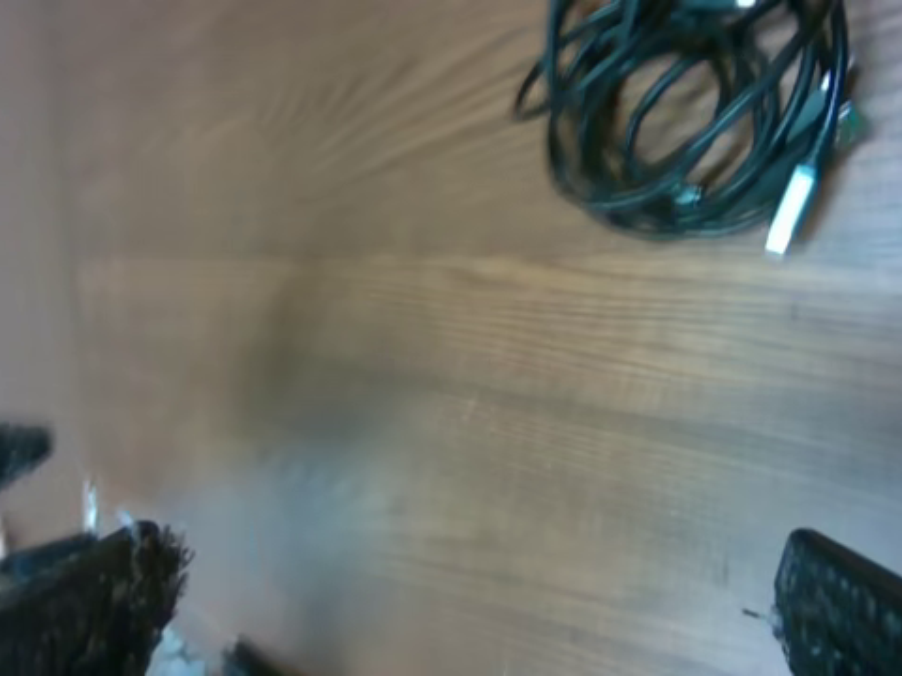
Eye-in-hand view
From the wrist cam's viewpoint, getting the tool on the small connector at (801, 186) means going up.
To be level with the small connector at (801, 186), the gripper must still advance 5.9 inches.
